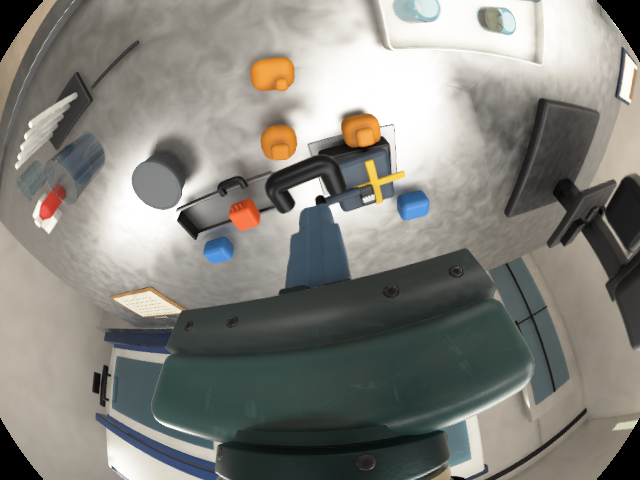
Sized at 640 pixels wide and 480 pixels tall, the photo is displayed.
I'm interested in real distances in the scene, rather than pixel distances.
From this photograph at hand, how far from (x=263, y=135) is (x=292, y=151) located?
5.9 cm

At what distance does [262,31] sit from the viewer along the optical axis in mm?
228

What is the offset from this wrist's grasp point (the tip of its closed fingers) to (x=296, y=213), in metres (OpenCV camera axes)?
(-0.057, -0.051, 0.395)

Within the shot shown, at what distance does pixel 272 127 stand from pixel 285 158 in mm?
62

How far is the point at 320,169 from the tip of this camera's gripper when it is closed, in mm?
138

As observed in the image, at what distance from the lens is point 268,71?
0.254 m

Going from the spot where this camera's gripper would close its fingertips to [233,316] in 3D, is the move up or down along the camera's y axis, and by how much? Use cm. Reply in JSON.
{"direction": "down", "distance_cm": 4.1}

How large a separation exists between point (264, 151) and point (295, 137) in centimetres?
6.0

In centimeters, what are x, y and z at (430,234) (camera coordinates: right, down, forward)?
(37.1, -1.8, 67.8)

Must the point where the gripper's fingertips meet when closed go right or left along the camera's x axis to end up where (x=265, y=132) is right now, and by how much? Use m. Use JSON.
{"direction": "left", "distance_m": 0.092}

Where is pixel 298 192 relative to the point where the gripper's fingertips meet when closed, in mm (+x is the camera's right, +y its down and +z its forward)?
(-48, -94, 345)

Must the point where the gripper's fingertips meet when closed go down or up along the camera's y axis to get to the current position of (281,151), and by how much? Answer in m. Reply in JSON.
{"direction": "up", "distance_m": 0.131}

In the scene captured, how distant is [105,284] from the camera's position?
717 millimetres

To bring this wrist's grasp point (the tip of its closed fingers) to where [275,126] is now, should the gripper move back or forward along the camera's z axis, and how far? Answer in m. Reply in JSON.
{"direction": "forward", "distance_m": 0.190}

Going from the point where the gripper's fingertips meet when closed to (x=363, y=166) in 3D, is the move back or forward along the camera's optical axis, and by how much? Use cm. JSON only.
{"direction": "forward", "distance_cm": 21.9}

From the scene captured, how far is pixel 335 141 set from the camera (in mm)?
402

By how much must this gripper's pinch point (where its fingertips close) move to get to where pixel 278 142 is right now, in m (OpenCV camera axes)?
(-0.068, -0.149, 0.191)

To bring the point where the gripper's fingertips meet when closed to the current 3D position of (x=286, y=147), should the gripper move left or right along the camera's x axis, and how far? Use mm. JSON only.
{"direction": "left", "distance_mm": 53}

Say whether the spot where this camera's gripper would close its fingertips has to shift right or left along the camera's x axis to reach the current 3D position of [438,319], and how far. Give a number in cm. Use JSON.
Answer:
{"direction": "right", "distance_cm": 3.1}

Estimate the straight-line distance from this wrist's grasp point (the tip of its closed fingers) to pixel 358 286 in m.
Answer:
0.094
